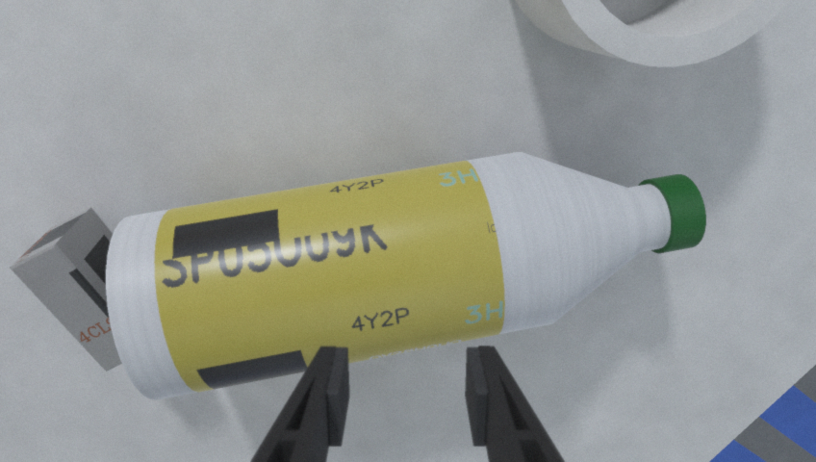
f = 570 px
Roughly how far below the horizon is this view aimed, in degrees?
Roughly 65 deg.
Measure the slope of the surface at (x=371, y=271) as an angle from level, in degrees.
Roughly 26 deg.
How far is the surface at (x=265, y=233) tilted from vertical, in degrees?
Roughly 34 deg.
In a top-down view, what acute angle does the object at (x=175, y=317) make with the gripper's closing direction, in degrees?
Roughly 7 deg.
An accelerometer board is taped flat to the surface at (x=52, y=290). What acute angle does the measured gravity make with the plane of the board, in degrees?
Roughly 90 deg.
